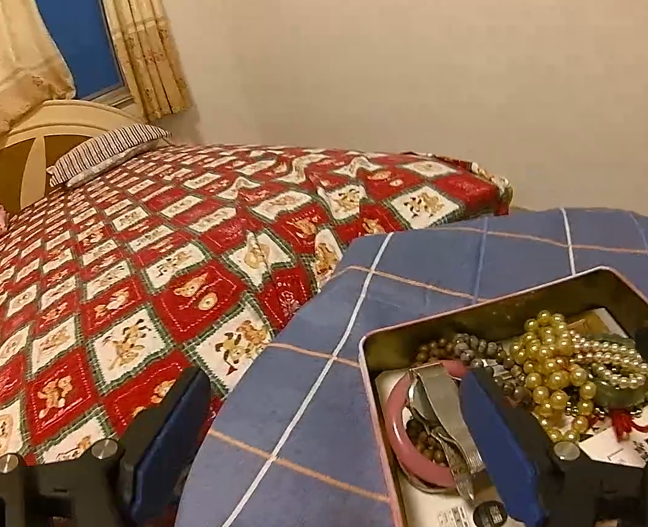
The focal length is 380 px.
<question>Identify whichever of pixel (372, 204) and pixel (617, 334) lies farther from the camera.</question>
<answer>Pixel (372, 204)</answer>
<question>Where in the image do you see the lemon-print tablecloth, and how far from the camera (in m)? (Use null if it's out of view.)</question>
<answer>null</answer>
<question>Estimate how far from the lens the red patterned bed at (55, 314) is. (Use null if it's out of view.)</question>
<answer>Approx. 0.428 m</answer>
